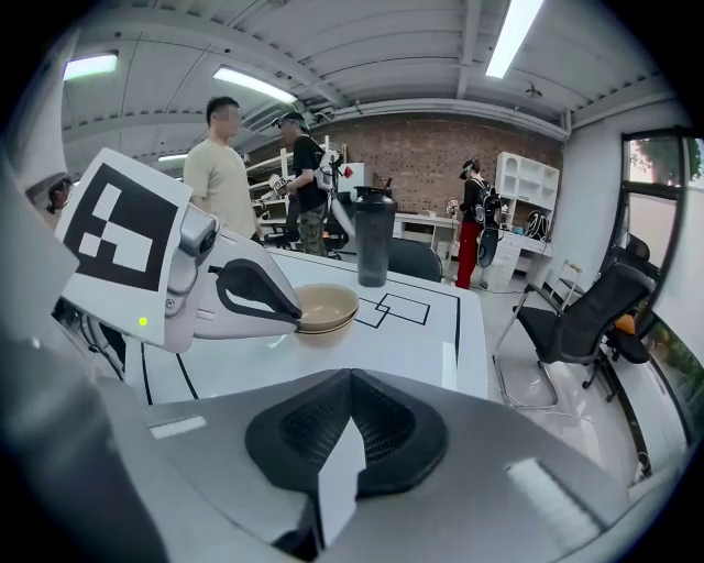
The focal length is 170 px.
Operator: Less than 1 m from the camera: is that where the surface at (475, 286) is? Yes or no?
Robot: no
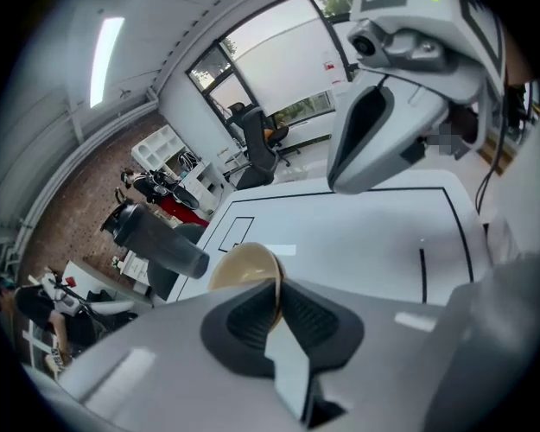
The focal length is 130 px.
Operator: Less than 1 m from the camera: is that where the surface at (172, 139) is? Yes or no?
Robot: no
